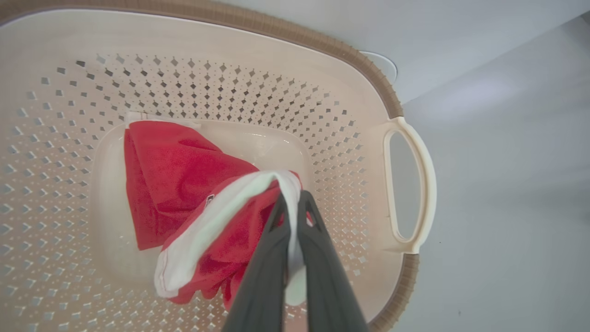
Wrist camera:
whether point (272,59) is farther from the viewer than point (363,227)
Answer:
No.
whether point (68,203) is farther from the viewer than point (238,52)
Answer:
Yes.
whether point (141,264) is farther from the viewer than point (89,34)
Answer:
Yes.
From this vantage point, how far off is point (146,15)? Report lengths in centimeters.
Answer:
Approximately 13 cm.
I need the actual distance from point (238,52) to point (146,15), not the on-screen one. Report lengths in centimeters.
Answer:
Approximately 6 cm.
